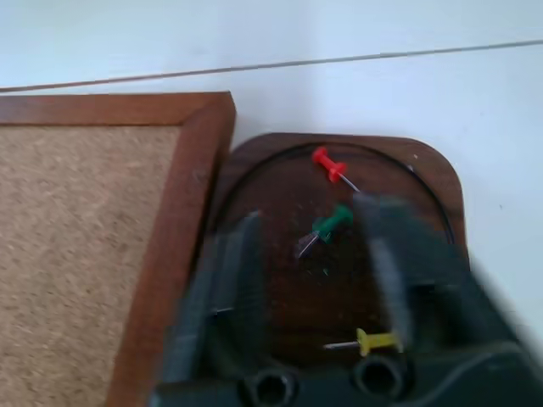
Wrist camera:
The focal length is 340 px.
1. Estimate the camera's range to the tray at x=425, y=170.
Roughly 14.9 centimeters.
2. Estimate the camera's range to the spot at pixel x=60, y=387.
Roughly 12.1 centimeters.
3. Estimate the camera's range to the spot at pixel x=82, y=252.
Roughly 14.2 centimeters.
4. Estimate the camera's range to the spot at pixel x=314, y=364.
Roughly 12.0 centimeters.
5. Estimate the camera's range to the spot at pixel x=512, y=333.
Roughly 6.2 centimeters.
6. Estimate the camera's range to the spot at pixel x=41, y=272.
Roughly 14.0 centimeters.
